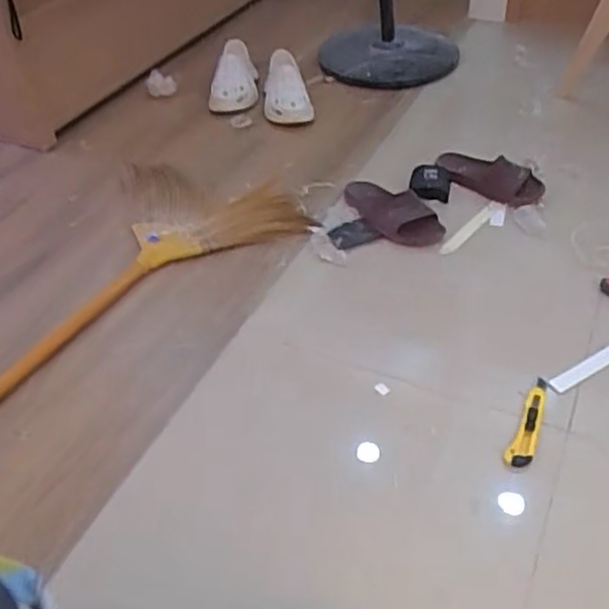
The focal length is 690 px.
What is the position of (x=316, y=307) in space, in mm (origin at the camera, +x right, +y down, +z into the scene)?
(21, 5, 1168)

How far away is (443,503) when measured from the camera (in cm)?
91.3

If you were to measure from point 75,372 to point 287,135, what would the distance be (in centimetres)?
72.3

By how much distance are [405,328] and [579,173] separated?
20.49 inches

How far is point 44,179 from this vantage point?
1470 mm

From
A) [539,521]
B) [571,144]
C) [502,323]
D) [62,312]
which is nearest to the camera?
[539,521]

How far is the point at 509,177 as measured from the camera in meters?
1.302

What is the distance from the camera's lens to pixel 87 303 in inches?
47.72

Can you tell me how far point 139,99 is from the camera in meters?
1.609

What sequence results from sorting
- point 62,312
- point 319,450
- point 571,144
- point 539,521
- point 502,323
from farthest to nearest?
point 571,144 > point 62,312 > point 502,323 > point 319,450 > point 539,521

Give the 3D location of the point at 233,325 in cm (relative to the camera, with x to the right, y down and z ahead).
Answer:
(-11.5, 3.5, 113.5)

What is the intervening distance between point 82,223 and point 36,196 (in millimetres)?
145

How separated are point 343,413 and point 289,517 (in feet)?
0.573

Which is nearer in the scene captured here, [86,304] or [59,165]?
[86,304]

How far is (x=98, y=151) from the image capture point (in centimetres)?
151.9

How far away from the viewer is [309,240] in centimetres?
124.0

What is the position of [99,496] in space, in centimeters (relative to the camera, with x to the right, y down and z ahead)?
(-27.6, 25.9, 94.6)

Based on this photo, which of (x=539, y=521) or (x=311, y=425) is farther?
(x=311, y=425)

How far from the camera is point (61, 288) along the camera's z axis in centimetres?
126.3

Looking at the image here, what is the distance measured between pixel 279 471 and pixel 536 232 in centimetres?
64.2

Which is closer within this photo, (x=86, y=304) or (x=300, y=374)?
(x=300, y=374)

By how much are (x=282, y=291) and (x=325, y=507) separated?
38.7 cm

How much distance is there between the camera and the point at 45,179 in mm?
1470
